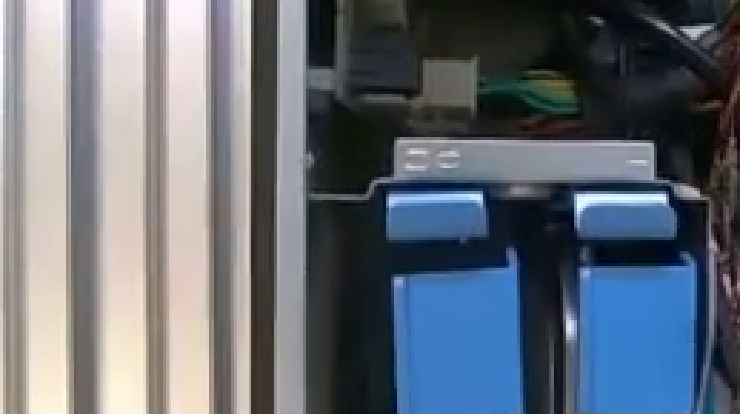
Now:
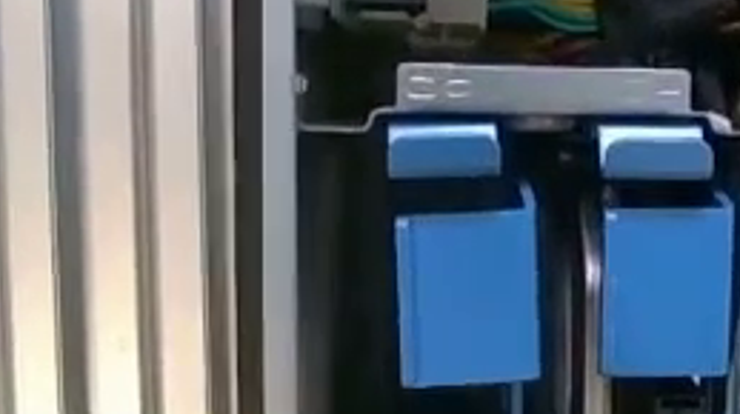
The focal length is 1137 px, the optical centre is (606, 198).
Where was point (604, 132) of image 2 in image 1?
[579, 198]
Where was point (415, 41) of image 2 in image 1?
[413, 122]
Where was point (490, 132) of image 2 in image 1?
[477, 199]
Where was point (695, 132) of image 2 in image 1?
[661, 197]
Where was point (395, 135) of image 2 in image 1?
[393, 202]
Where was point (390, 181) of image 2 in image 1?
[387, 243]
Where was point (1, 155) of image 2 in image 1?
[22, 235]
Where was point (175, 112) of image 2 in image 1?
[186, 193]
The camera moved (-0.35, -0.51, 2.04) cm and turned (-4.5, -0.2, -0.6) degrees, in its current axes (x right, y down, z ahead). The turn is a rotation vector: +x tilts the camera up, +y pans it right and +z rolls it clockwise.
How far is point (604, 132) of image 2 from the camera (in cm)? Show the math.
Match in image 1: (579, 198)
Lens distortion: small
With the camera's turn undone = (579, 198) rotated by (4.5, 0.2, 0.6) degrees = (583, 108)
Shift in y = 108 - 132 = -24 px
Pixels from centre = 108 - 198 = -90 px
Depth = (focal length × move down - pixels from centre × move ahead) / shift = (1137 × (-0.51) - (-90) × 2.04) / (-24) = (-579.87 - (-183.6)) / (-24) = -396.27 / (-24) = 16.5 cm
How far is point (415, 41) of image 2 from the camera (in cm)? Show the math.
Match in image 1: (413, 122)
Lens distortion: small
With the camera's turn undone = (413, 122) rotated by (4.5, 0.2, 0.6) degrees = (417, 30)
Shift in y = 30 - 41 = -11 px
Pixels from centre = 30 - 198 = -168 px
Depth = (focal length × move down - pixels from centre × move ahead) / shift = (1137 × (-0.51) - (-168) × 2.04) / (-11) = (-579.87 - (-342.72)) / (-11) = -237.15 / (-11) = 21.6 cm
